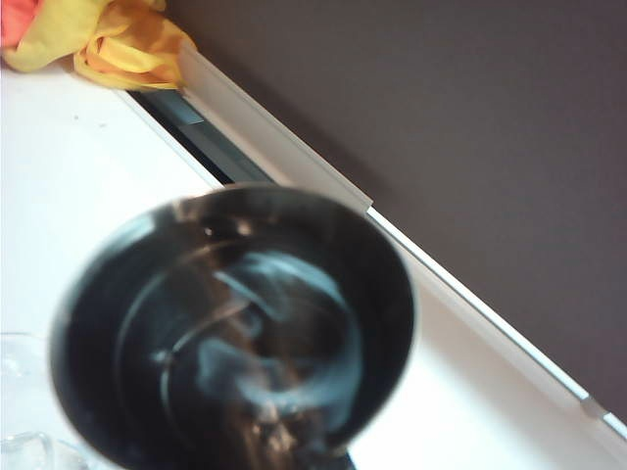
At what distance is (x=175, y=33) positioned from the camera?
2.140 feet

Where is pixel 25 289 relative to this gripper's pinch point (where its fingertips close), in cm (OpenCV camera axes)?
(-23.2, 0.9, 27.2)

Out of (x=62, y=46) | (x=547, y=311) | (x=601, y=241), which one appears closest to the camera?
(x=601, y=241)

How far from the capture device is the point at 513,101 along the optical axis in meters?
0.400

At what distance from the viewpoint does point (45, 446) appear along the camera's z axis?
297mm

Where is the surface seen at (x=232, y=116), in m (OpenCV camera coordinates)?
(-0.120, -0.163, 0.620)

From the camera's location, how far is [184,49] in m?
0.641

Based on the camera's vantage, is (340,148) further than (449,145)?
Yes

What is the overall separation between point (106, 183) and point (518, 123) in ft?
1.368

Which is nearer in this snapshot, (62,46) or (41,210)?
(41,210)

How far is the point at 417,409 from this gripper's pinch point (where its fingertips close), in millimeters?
357

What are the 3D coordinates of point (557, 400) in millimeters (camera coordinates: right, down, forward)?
(256, 180, 480)

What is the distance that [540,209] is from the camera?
1.385ft

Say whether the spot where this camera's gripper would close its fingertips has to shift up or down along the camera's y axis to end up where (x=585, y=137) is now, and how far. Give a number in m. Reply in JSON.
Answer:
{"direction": "up", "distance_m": 0.117}

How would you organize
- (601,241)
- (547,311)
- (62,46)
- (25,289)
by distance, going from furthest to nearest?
1. (62,46)
2. (547,311)
3. (601,241)
4. (25,289)

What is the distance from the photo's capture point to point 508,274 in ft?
1.548

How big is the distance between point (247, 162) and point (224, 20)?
0.194 m

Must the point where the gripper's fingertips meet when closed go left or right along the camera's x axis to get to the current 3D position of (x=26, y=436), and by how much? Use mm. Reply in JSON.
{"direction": "left", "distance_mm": 187}

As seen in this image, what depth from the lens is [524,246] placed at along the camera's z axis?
447mm

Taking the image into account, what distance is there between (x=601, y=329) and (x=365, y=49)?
1.203 ft

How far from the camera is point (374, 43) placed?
469 mm

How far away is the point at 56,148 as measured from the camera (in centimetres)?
49.0

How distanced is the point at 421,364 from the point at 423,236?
0.494 ft

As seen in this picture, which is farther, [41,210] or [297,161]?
[297,161]

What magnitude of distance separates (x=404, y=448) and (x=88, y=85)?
0.571 metres

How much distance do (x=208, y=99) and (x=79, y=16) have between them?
17.9cm

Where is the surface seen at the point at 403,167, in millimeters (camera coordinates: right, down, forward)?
(95, -75, 506)
